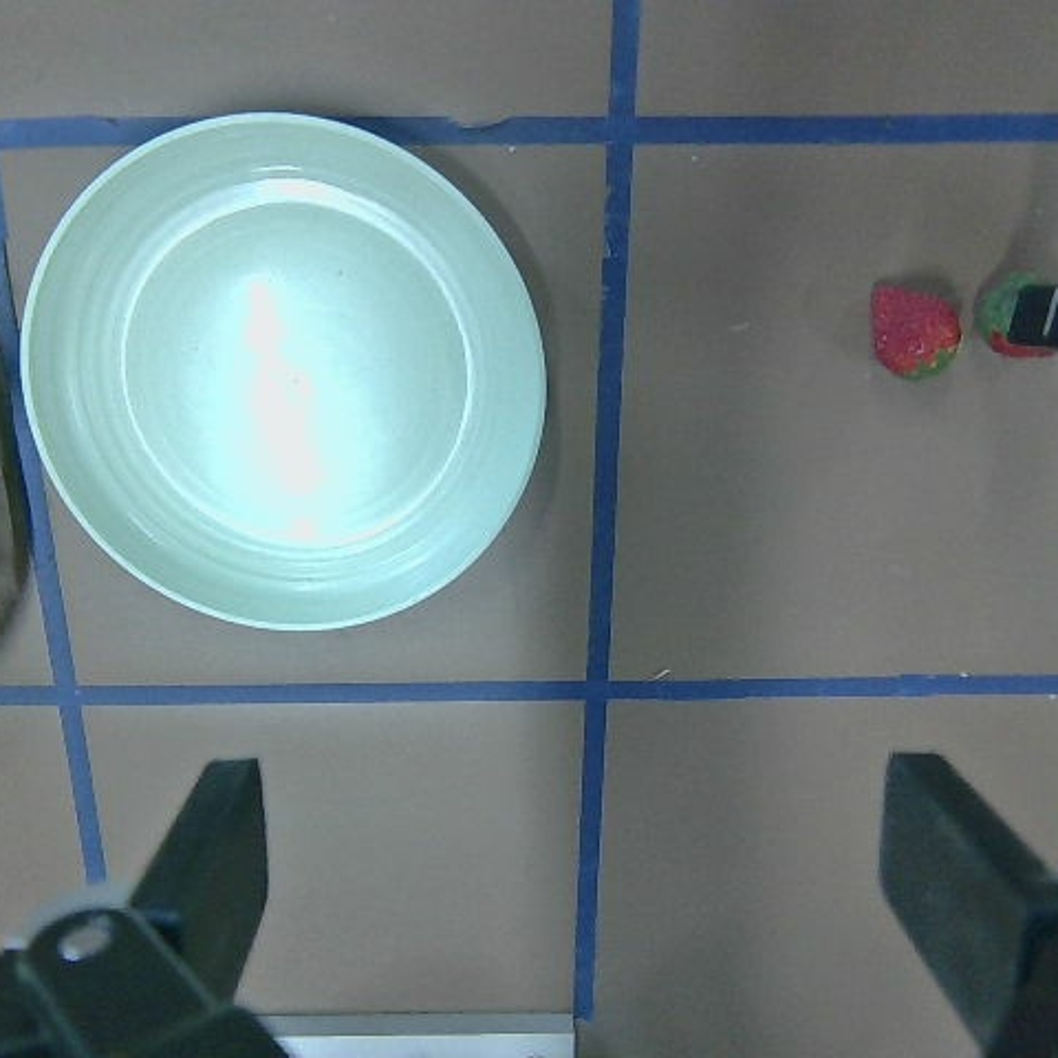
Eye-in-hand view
Q: Give me the width of the pale mint plate, please. Tell me briefly.
A: Measured across, the pale mint plate comes to 196 mm.
